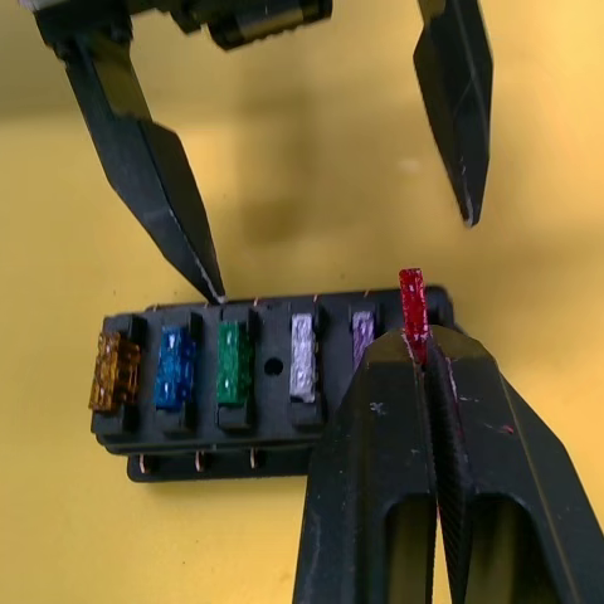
Checking: how far is the purple fuse @ (x=363, y=320) from the tiny red blade fuse @ (x=413, y=290) (centimeters)?
=> approx. 1.7 cm
What does the blue fuse @ (x=178, y=349) measure lengthwise (centimeters)?
=> approx. 2.0 cm
How far from the camera would you say the purple fuse @ (x=363, y=320) is (centimeters)?
=> approx. 11.6 cm
For this image, determine the depth of the tiny red blade fuse @ (x=413, y=290). In centimeters, please.
=> approx. 10.5 cm
